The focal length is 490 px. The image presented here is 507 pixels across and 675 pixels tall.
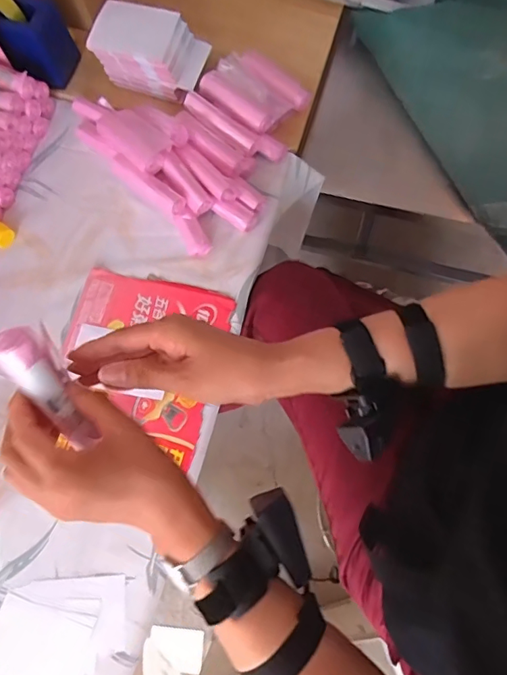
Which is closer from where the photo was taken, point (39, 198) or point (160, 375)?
point (160, 375)

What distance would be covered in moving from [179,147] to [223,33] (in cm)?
26.1

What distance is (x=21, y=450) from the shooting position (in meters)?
0.327

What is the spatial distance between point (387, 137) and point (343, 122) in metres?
0.073

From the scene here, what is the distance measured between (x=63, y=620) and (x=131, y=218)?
0.522 metres

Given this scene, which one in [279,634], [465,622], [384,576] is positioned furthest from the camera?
[384,576]

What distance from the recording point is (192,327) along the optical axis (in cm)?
36.1

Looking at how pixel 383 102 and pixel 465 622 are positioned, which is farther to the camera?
pixel 383 102

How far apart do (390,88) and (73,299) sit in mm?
586

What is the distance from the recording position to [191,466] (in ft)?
1.944

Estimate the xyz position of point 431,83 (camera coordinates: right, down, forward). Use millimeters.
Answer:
(265, -378, 729)

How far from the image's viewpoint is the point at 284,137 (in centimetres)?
73.4

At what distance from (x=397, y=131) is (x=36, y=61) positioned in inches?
21.78

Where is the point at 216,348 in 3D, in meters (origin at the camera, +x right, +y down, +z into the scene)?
(-0.027, 0.008, 0.349)

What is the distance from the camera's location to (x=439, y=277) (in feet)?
3.275

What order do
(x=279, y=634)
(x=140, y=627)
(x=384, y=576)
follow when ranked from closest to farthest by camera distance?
1. (x=279, y=634)
2. (x=384, y=576)
3. (x=140, y=627)

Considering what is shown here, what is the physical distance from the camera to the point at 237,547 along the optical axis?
350 millimetres

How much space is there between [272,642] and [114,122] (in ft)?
2.207

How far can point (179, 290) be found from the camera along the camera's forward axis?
66.0cm

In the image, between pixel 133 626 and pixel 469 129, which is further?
pixel 469 129

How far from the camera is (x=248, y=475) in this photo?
1140 mm

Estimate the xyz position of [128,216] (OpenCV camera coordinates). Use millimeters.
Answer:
(-181, -174, 704)

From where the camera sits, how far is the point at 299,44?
77.9 centimetres
